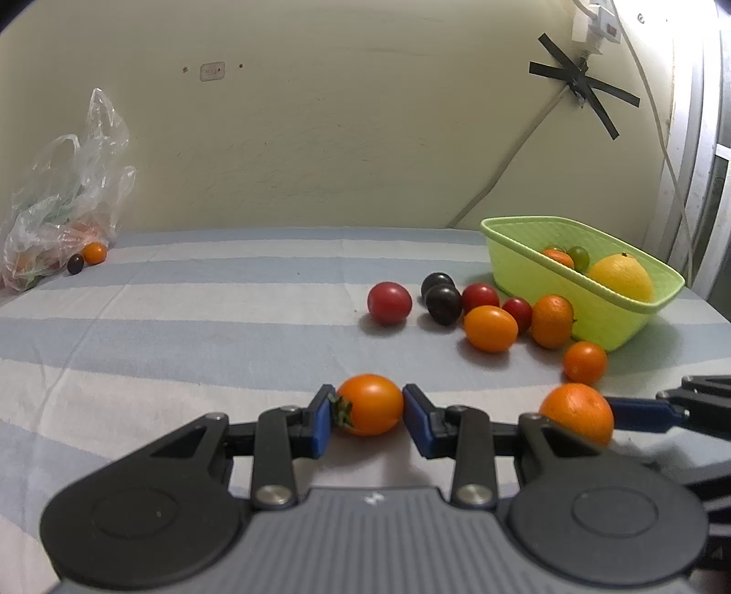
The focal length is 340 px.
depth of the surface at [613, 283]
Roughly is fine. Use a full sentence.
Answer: Judging by eye, the surface at [613, 283] is 22cm from the camera.
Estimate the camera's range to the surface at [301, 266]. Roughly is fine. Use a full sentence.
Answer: Relative to the camera, the surface at [301, 266] sits at a depth of 31cm.
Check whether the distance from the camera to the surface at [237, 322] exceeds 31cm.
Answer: no
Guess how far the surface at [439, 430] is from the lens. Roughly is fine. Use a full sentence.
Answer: In camera coordinates, the surface at [439, 430] has a depth of 10cm.
